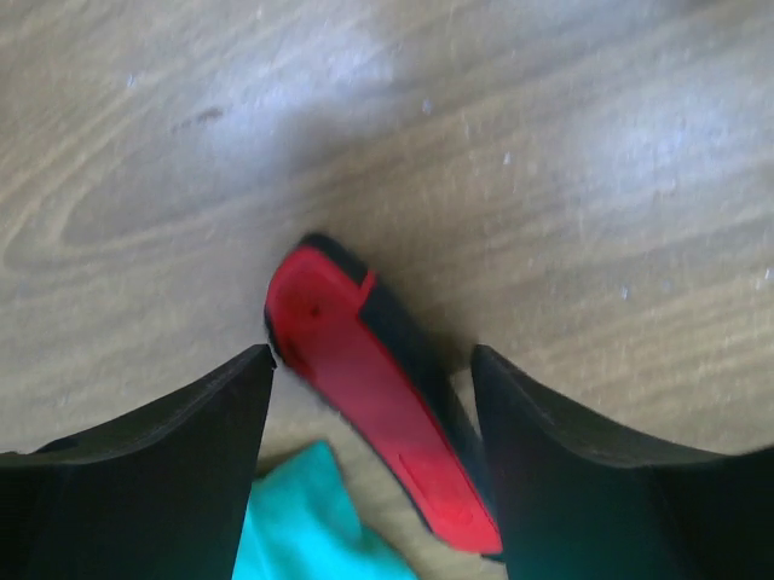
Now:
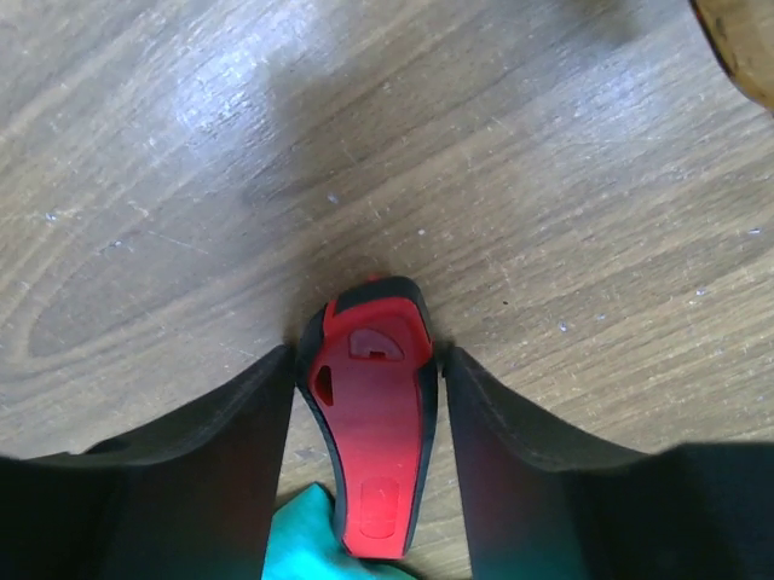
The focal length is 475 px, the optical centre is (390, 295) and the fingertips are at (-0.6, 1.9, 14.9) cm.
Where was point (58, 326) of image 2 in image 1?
[103, 211]
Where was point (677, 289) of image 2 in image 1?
[748, 266]
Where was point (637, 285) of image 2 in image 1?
[709, 256]
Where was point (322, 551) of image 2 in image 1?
[325, 518]
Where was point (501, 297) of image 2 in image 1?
[569, 248]
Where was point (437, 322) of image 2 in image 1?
[499, 266]
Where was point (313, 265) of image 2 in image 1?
[389, 179]
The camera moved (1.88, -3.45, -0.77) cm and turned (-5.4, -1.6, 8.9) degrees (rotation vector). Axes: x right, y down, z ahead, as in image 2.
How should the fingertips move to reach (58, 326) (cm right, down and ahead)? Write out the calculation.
Match in image 1: (103, 211)
Lens distortion: small
Corrected for the turn = (103, 211) rotated by (5.4, 1.6, -8.9) degrees = (103, 211)
Disparity in y = 211 − 326 = -115 px
Pixels from centre = 211 − 295 = -84 px
Depth = (focal length × move down − pixels from centre × move ahead) ÷ disparity = (475 × (-3.45) − (-84) × (-0.77)) ÷ (-115) = (-1638.75 − 64.68) ÷ (-115) = -1703.43 ÷ (-115) = 14.8 cm
Right of the camera ≈ -10.5 cm
Down from the camera ≈ 1.0 cm
From the fingertips = (right, down, depth) − fingertips = (-10.5, 1.0, 14.8) − (-0.6, 1.9, 14.9) = (-9.9, -0.9, -0.1) cm
Would the fingertips close on that exact spot? no
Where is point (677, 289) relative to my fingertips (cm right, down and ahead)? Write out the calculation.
Match in image 1: (748, 266)
Lens distortion: small
Corrected for the turn = (748, 266) rotated by (5.4, 1.6, -8.9) degrees = (762, 161)
Disparity in y = 161 − 289 = -128 px
Pixels from centre = 161 − 295 = -134 px
Depth = (focal length × move down − pixels from centre × move ahead) ÷ disparity = (475 × (-3.45) − (-134) × (-0.77)) ÷ (-128) = (-1638.75 − 103.18) ÷ (-128) = -1741.93 ÷ (-128) = 13.6 cm
Right of the camera = (x − centre x) × depth ÷ focal length = (677 − 390) × 13.6 ÷ 475 = 8.2 cm
Down from the camera = (y − centre y) × depth ÷ focal length = (289 − 295) × 13.6 ÷ 475 = -0.2 cm
From the fingertips = (right, down, depth) − fingertips = (8.2, -0.2, 13.6) − (-0.6, 1.9, 14.9) = (8.8, -2.1, -1.3) cm
Would the fingertips close on that exact spot? no
